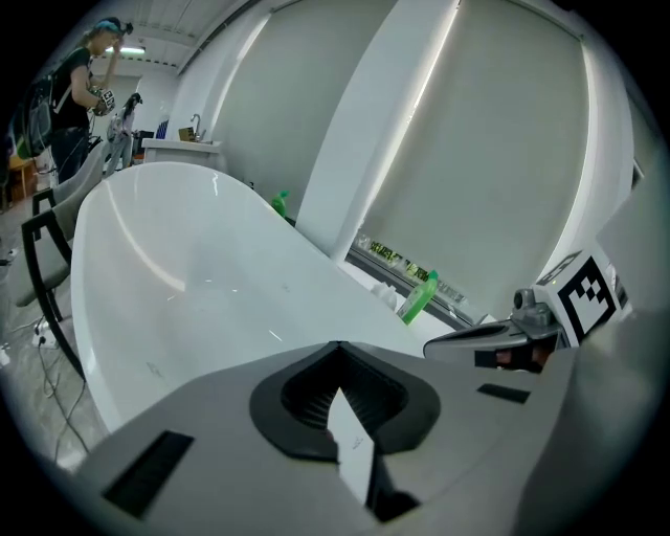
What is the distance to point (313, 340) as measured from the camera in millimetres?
560

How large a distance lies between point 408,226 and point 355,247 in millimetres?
358

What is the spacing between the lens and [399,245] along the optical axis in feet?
2.005

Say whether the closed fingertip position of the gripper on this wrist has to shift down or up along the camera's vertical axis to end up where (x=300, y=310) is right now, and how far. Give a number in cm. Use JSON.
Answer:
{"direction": "down", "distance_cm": 11.5}

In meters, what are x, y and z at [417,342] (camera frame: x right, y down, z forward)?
(0.215, 0.201, 0.364)

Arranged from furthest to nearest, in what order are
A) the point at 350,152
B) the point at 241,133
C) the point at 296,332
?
1. the point at 241,133
2. the point at 296,332
3. the point at 350,152

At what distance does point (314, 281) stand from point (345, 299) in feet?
0.423

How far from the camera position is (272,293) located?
24.93 inches

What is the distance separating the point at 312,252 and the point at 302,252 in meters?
0.045

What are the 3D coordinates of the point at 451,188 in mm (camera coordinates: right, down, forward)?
(425, -284, 467)

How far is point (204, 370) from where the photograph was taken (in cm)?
39.2

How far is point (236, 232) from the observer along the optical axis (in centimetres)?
66.3

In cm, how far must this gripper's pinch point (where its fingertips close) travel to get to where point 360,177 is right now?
49.0

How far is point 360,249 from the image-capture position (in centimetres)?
88.6

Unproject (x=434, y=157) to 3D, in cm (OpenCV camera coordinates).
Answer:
(36.9, -40.4, 45.9)

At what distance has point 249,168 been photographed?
88.7cm

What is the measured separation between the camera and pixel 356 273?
76.8 centimetres

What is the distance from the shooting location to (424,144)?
0.461m

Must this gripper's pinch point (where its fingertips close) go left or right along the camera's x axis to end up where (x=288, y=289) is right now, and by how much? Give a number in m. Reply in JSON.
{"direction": "left", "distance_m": 0.191}

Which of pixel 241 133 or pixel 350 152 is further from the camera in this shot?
pixel 241 133

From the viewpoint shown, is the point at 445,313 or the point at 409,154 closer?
the point at 409,154

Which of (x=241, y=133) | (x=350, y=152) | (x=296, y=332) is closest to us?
(x=350, y=152)

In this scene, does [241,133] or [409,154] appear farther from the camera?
[241,133]

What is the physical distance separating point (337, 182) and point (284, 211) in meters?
0.355

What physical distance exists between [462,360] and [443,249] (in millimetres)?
538

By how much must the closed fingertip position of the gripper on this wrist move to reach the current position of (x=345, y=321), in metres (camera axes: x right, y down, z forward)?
(0.027, 0.127, 0.386)

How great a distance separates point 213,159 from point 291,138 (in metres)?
0.543
